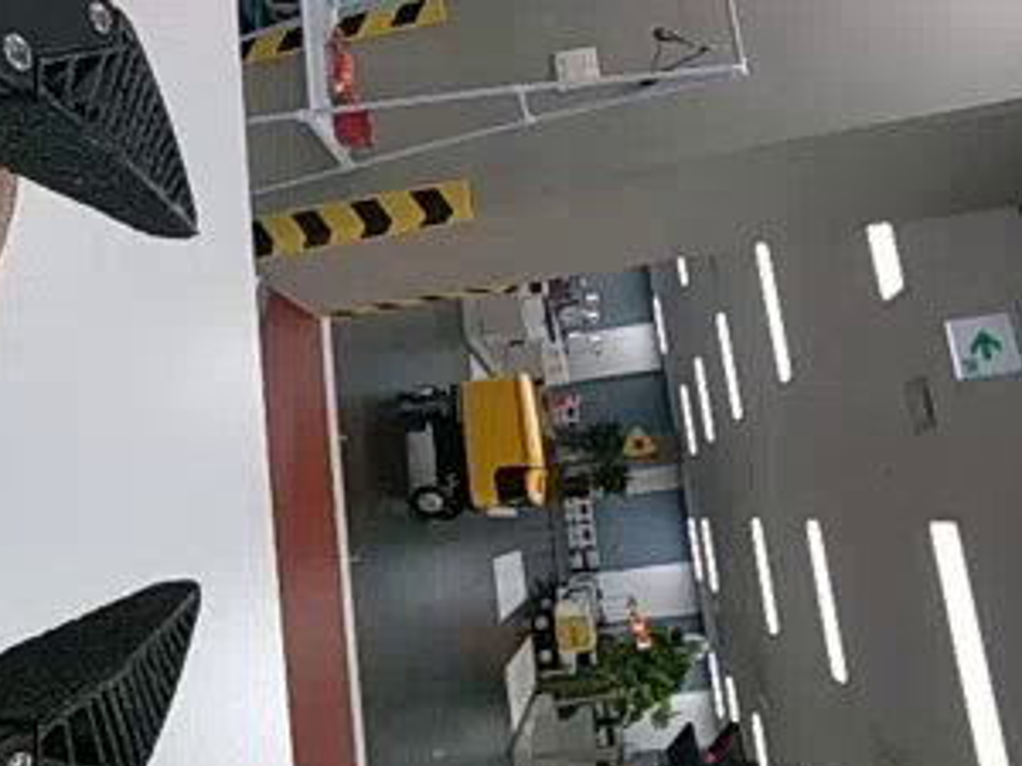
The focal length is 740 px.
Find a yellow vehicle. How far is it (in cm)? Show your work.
Pixel: (475, 420)
Edges: (466, 382), (482, 507)
Size in pixels = sqrt((482 - 466)^2 + (507 - 382)^2) = 126 px
True size ≈ 71.0 cm
Distance from the camera = focal length * true size / size in pixels = 740 * 71.0 / 126 = 417.0 cm
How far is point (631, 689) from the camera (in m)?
8.324
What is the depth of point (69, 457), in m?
0.397
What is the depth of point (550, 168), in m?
2.123
